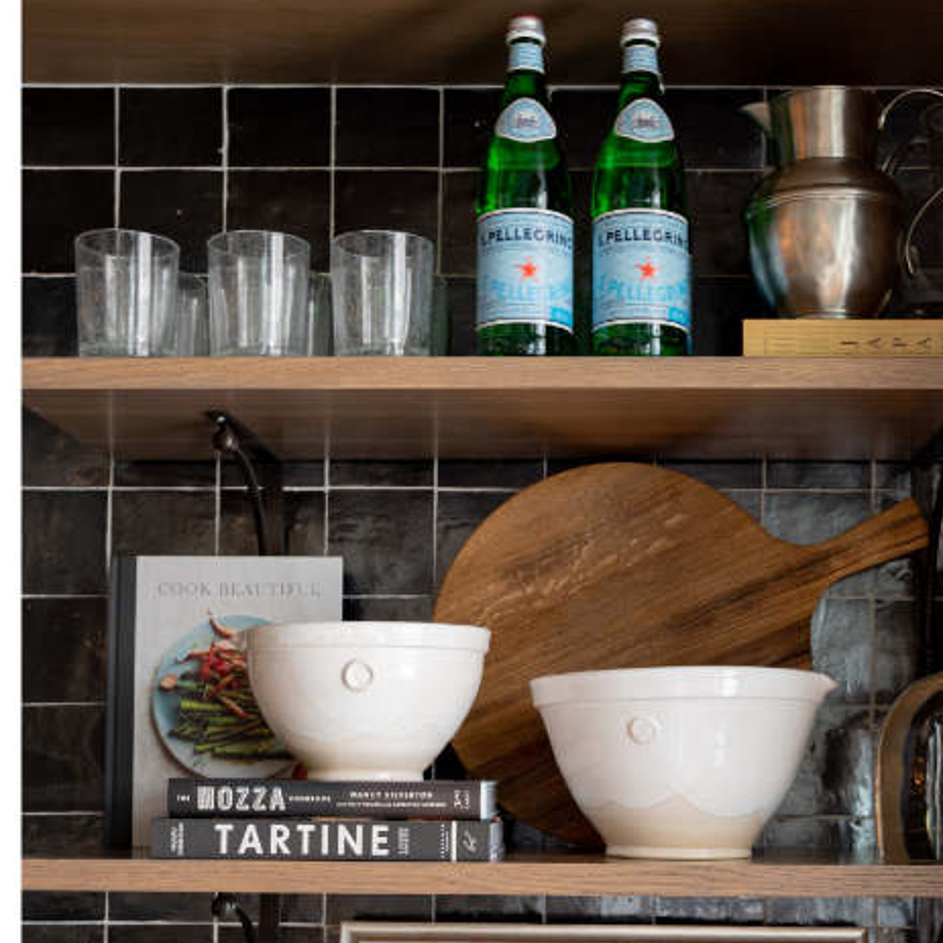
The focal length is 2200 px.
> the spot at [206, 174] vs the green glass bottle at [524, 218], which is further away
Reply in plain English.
That would be the spot at [206, 174].
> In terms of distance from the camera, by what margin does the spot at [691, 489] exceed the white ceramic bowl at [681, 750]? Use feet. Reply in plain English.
0.9ft.
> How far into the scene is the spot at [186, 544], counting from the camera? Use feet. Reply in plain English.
I'd estimate 6.8ft.
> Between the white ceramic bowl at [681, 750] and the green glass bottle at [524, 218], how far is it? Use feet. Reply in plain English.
Around 1.5ft.
